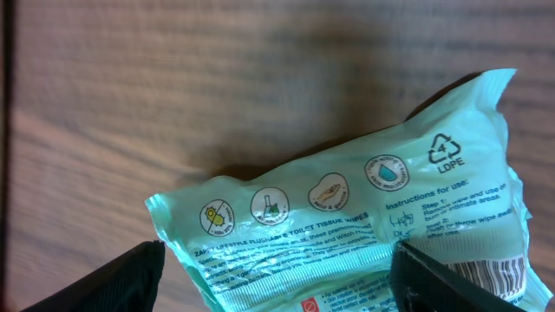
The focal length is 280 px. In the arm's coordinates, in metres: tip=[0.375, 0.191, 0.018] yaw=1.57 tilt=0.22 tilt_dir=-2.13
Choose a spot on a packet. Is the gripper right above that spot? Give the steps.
Packet: at (282, 238)
Spot straight below the gripper: (274, 257)
Gap right in the image ≈ 0.003 m
Gap up in the image ≈ 0.008 m
Image right, in the arm's axes = (cos(yaw), sin(yaw)) = (cos(1.57), sin(1.57)) = (0.001, 1.000)
Image up, in the arm's axes = (-sin(yaw), cos(yaw)) = (-1.000, 0.001)
Move = gap right × image right + gap up × image up = 0.003 × (0.001, 1.000) + 0.008 × (-1.000, 0.001) = (-0.008, 0.003) m
New position = tip + move = (0.375, 0.191) + (-0.008, 0.003) = (0.367, 0.194) m
Length of the move = √((-0.008)² + 0.003²) = 0.009 m
Lined up (within 0.02 m)? 0.009 < 0.02, so yes
